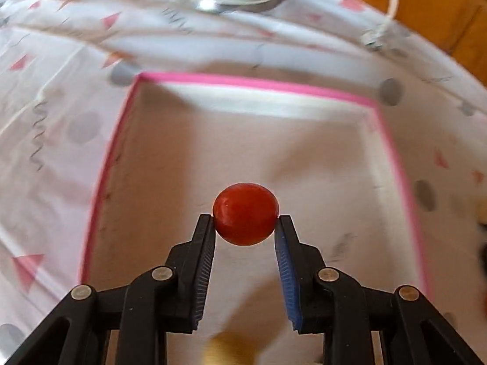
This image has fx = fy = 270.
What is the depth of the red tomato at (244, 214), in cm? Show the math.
True span: about 2.9 cm
Opposite edges: (213, 214), (278, 214)
Apparent span = 278 - 213 = 65 px
Distance from the camera = focal length * true span / apparent span = 270 * 2.9 / 65 = 12.0 cm
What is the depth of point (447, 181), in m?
0.212
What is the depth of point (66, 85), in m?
0.198
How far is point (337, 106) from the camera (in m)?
0.202
